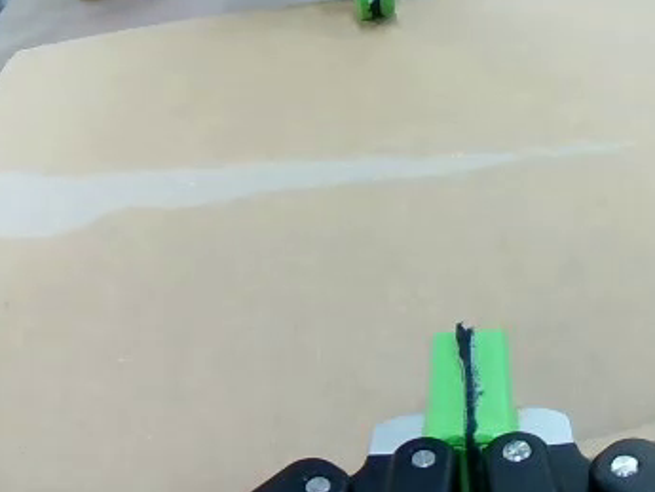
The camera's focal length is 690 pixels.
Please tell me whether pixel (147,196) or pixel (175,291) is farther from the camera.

pixel (147,196)

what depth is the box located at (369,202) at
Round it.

22 centimeters

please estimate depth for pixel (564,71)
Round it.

25 centimeters

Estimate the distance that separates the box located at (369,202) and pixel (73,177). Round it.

11 centimeters

